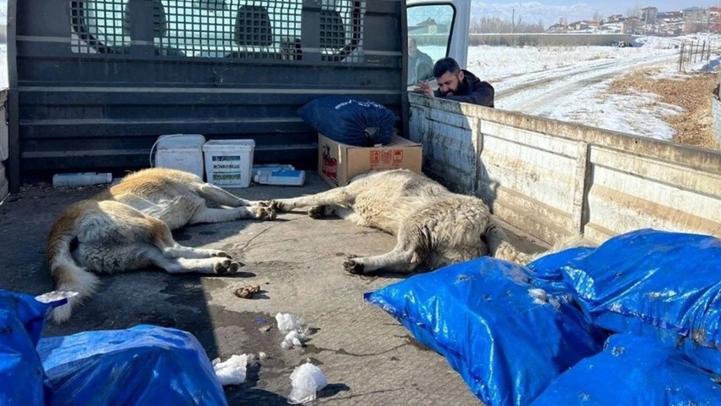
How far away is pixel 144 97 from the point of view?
6961mm

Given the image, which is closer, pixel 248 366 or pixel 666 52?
pixel 248 366

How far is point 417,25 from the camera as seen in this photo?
9836mm

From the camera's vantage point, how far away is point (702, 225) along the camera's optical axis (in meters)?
3.61

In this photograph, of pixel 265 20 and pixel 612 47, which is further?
pixel 612 47

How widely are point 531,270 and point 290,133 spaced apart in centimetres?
450

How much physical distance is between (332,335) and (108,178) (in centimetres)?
428

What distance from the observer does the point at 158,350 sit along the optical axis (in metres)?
2.28

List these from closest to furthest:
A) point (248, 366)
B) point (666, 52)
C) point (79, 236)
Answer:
1. point (248, 366)
2. point (79, 236)
3. point (666, 52)

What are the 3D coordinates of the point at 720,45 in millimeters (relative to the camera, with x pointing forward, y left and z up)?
(65875, -37228, 16312)

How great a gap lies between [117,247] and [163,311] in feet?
2.90

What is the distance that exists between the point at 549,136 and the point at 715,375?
110 inches

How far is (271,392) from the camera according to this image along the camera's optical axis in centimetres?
296

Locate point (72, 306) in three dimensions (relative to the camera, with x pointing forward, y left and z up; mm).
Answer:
(3762, 1700, -611)

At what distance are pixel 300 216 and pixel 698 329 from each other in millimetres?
3925

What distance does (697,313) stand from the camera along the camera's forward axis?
2.64m

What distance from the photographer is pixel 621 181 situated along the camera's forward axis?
4.30m

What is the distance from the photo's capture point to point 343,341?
11.5 ft

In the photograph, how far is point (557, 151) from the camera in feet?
16.3

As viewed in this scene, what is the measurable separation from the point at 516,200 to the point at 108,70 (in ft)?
14.7

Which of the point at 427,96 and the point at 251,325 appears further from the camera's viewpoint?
the point at 427,96

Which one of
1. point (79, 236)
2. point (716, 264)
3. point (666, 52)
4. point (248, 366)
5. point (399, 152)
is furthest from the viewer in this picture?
point (666, 52)

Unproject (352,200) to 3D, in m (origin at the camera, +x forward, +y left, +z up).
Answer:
(5.89, 0.07, 0.02)
